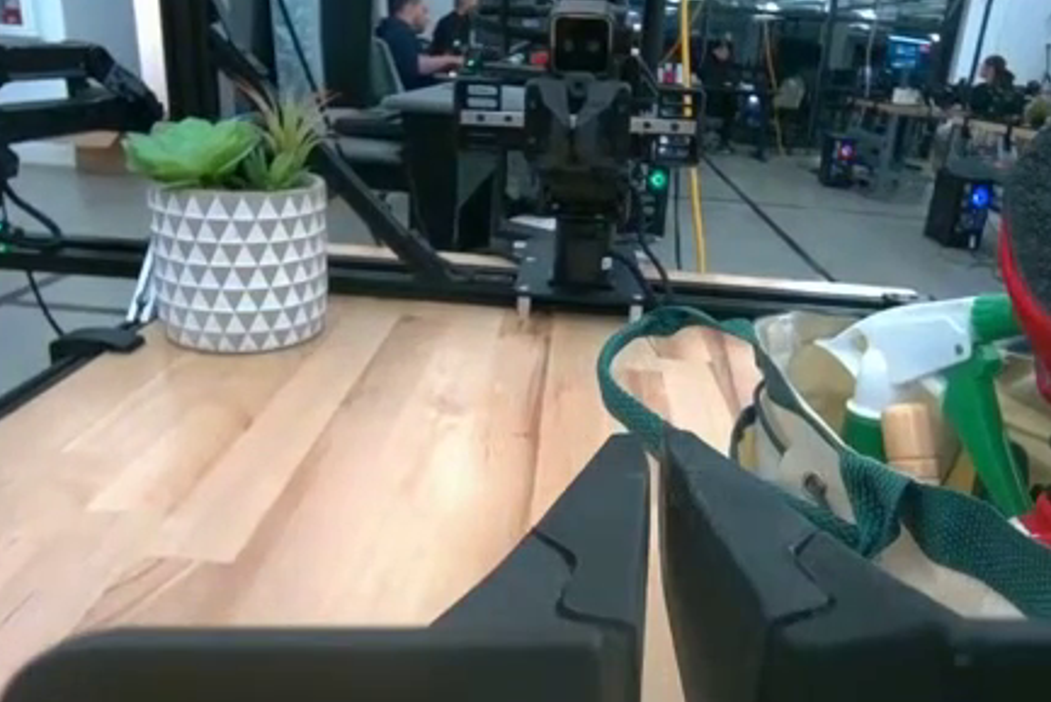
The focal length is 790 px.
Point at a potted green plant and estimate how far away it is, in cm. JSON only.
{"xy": [236, 195], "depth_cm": 56.5}
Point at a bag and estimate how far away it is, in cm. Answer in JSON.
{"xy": [938, 540], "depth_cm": 20.0}
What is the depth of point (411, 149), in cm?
121.5
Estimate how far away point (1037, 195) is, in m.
0.241
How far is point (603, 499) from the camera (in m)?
0.081
